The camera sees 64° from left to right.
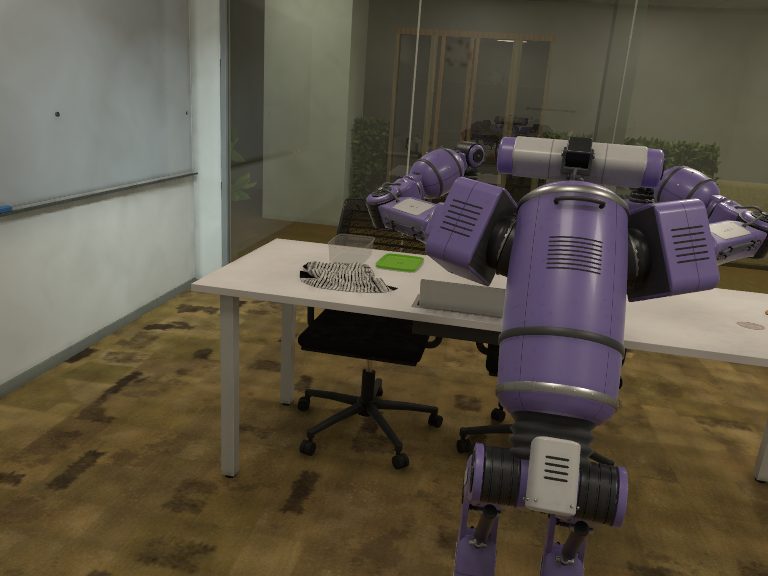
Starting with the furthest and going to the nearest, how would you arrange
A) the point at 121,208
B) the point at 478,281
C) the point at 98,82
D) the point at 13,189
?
the point at 121,208
the point at 98,82
the point at 13,189
the point at 478,281

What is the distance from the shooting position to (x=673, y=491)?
2377mm

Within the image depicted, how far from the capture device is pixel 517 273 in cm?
117.2

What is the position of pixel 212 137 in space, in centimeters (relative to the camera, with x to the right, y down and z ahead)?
(-116.0, -101.8, 418.4)

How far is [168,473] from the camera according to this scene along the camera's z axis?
7.445 feet

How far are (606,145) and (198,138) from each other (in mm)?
3465

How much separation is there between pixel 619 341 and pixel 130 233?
3153mm

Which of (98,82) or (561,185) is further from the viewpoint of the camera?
(98,82)

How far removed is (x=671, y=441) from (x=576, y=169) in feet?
6.430

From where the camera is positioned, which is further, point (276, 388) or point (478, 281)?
point (276, 388)

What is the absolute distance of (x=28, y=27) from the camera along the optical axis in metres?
2.634

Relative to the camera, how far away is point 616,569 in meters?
1.945

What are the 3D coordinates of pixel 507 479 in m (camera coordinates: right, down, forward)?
(0.218, 0.337, 1.090)

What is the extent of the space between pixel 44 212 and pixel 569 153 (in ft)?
8.308

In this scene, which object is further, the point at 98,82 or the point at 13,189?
the point at 98,82

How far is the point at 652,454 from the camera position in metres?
2.631

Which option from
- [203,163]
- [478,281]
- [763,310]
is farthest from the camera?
[203,163]

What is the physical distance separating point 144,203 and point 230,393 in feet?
6.530

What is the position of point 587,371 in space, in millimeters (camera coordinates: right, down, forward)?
(347, 142, 1055)

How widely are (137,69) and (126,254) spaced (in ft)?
3.418

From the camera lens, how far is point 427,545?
6.536 ft

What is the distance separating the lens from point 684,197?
156.5cm

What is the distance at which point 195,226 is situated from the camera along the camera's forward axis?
438.3 cm
